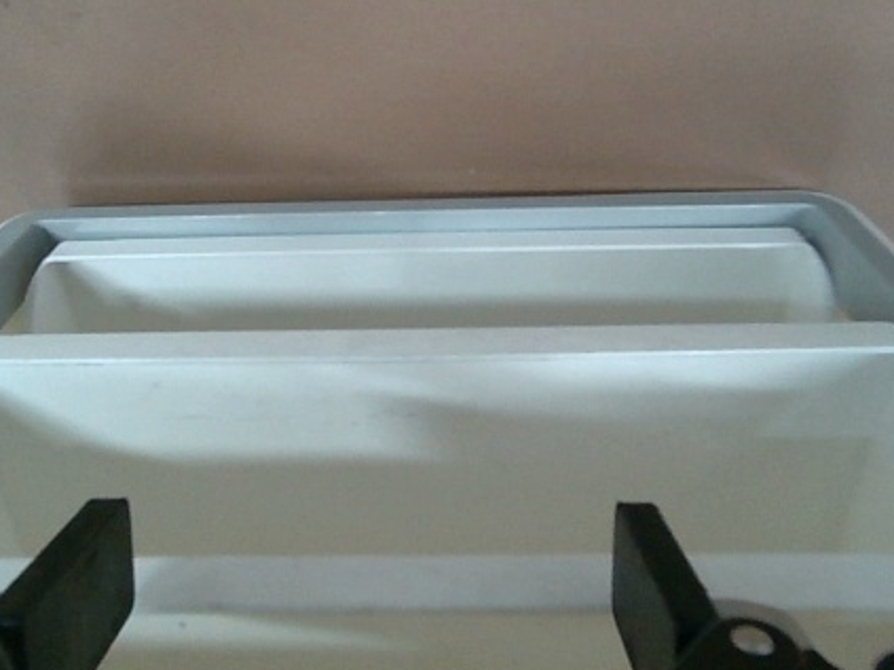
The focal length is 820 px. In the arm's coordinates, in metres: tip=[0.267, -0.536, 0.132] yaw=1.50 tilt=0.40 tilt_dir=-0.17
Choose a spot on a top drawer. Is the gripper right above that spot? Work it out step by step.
Top drawer: pixel (377, 586)
Where the gripper would land: (373, 547)
Error right in the image ≈ 0.003 m
Error up in the image ≈ 0.005 m (measured parallel to the ground, though from here the point appears below the landing spot)
Image right, in the arm's axes = (cos(yaw), sin(yaw)) = (cos(1.50), sin(1.50)) = (0.071, 0.997)
Image up, in the arm's axes = (-sin(yaw), cos(yaw)) = (-0.997, 0.071)
Move = error right × image right + error up × image up = 0.003 × (0.071, 0.997) + 0.005 × (-0.997, 0.071) = (-0.005, 0.003) m
Target = tip + move = (0.267, -0.536) + (-0.005, 0.003) = (0.262, -0.533) m
Length of the move = √((-0.005)² + 0.003²) = 0.006 m
Lined up (within 0.02 m)? 0.006 < 0.02, so yes
